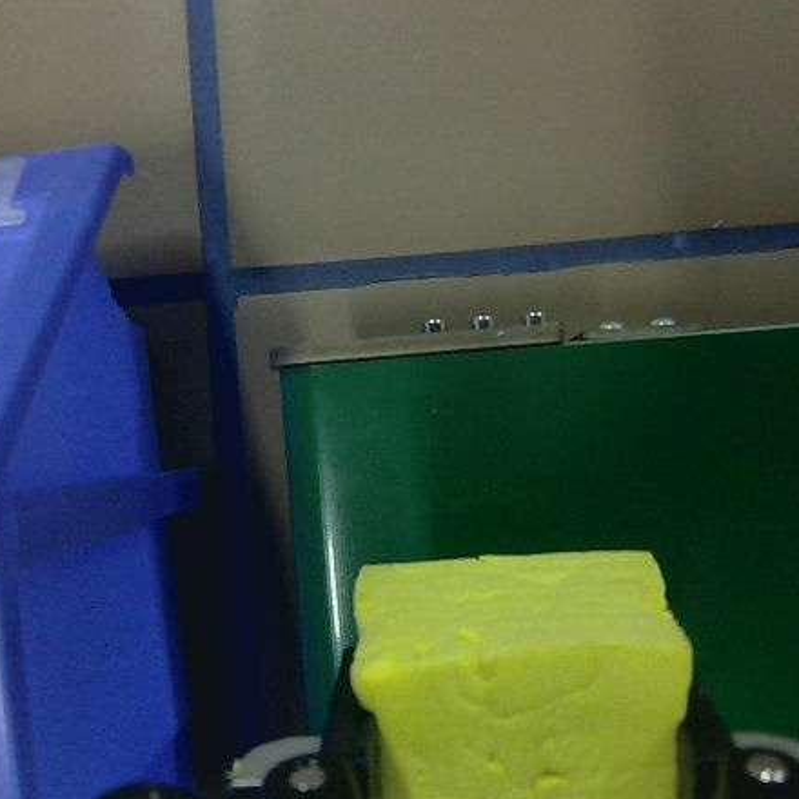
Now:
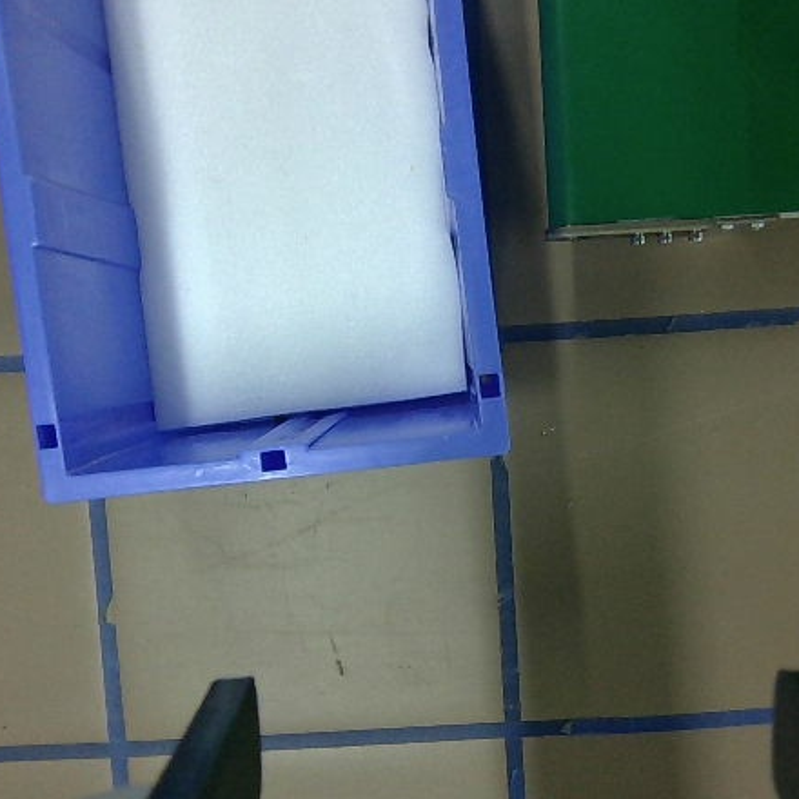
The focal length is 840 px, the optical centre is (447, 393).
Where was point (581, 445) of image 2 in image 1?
out of view
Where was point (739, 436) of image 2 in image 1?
out of view
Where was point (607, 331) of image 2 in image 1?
out of view
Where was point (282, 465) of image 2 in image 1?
out of view
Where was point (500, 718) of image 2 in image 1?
out of view
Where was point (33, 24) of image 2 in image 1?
out of view
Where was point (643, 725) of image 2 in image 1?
out of view
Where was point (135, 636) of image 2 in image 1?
out of view
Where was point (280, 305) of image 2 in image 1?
out of view
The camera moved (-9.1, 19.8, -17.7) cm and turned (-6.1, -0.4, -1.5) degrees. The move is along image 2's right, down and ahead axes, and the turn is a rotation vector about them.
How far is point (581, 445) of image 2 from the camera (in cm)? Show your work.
Same point in image 1: out of view, so can't triangulate
Depth ~ 49.0 cm
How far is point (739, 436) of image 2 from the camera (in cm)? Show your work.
Same point in image 1: out of view, so can't triangulate
Depth ~ 48.7 cm
